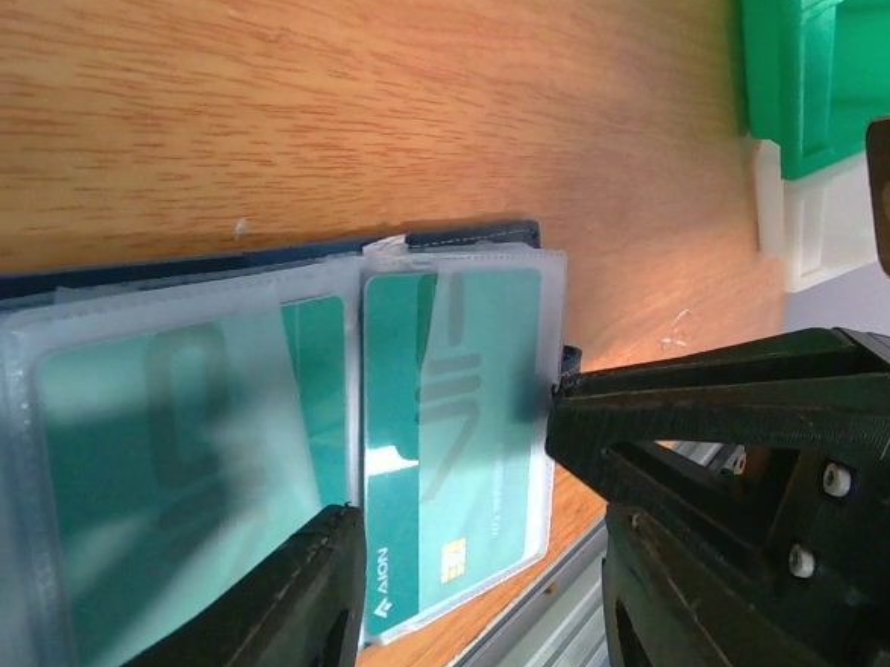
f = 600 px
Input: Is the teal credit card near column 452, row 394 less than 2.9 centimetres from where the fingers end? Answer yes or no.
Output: No.
